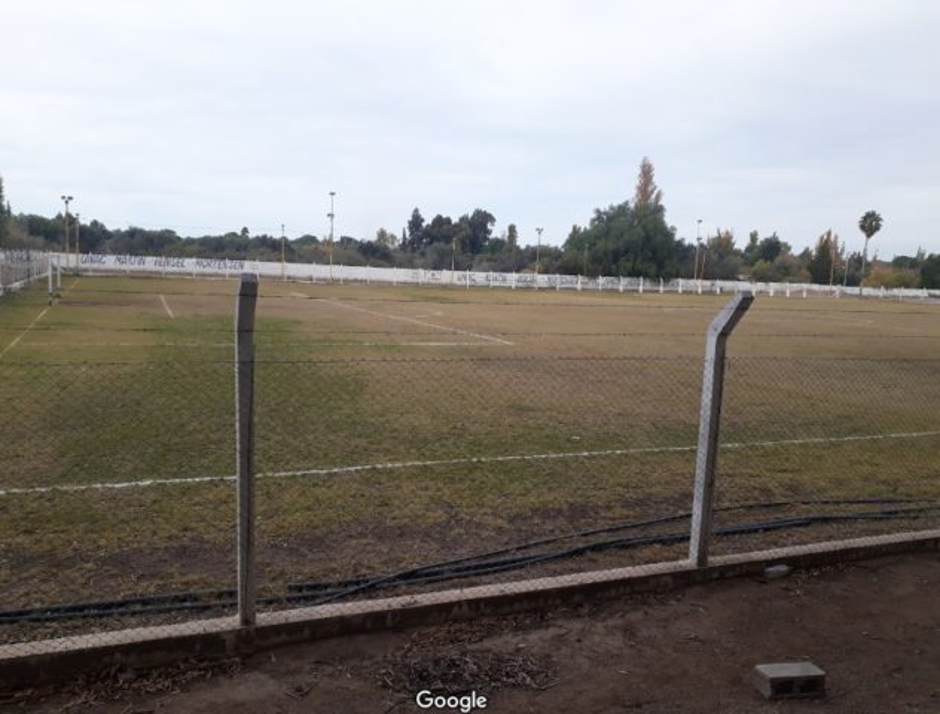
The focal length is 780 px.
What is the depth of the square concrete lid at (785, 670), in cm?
357.0
